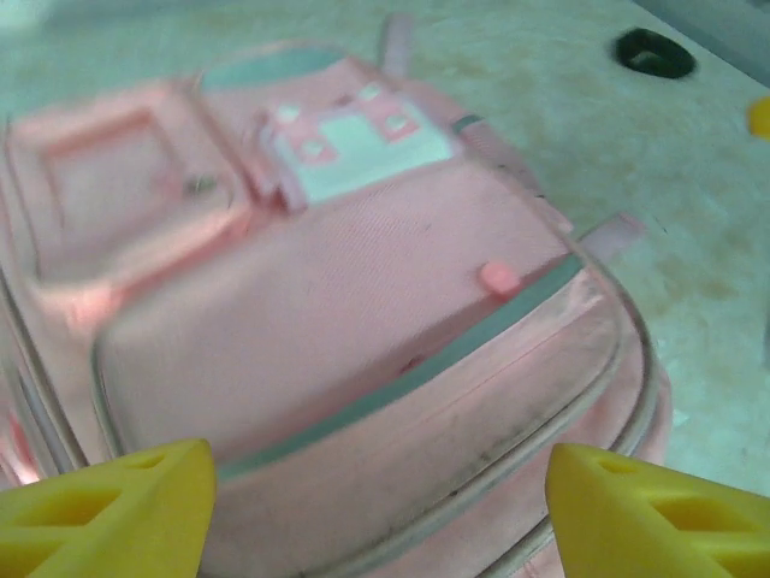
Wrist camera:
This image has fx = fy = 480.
Q1. Quick check: is the hand left or right of the grey-green trim strip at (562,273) in the frame?
A1. left

Q2. is the grey-green trim strip left or right of the backpack at (279,255) in this picture?
A2. right

Q3. Would the fingertips stop short of the grey-green trim strip with the gripper advancing 30 centimeters? (yes/no)
A3. No.

